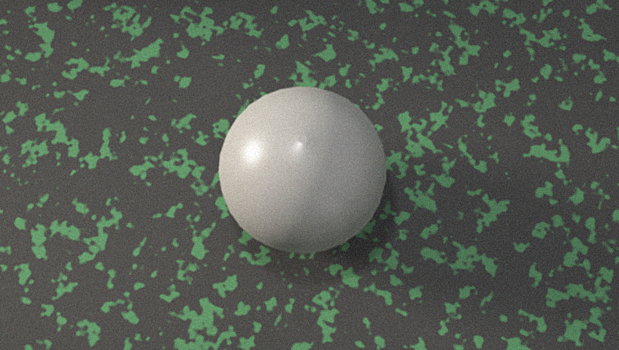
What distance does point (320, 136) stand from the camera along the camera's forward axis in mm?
328

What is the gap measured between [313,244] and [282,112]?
56 millimetres

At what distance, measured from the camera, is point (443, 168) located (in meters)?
0.400

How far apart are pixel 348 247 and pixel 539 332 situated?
3.70 inches

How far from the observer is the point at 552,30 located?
0.426m

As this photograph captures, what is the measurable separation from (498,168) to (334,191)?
109 mm

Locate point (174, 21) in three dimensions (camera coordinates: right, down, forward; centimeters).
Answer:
(-6.9, -7.9, 42.6)

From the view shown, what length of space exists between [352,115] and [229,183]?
58 millimetres

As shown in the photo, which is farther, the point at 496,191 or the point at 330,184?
the point at 496,191

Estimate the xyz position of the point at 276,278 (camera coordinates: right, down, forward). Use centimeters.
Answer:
(-1.5, 4.8, 38.1)

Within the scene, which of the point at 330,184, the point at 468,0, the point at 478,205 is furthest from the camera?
the point at 468,0

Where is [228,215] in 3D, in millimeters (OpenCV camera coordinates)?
(-38, 19, 391)

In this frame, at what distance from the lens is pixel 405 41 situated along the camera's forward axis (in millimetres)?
423

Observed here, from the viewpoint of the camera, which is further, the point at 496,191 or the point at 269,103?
the point at 496,191

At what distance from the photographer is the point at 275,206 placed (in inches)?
12.98

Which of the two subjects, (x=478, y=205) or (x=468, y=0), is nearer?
(x=478, y=205)

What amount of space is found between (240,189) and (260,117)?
0.099 ft

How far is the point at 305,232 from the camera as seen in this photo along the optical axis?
0.335 meters

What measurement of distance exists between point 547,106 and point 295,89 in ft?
0.453

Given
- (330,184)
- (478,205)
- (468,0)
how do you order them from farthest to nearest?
1. (468,0)
2. (478,205)
3. (330,184)

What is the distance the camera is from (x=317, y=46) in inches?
16.60

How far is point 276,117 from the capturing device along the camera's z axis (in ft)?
1.093

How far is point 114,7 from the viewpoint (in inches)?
16.85
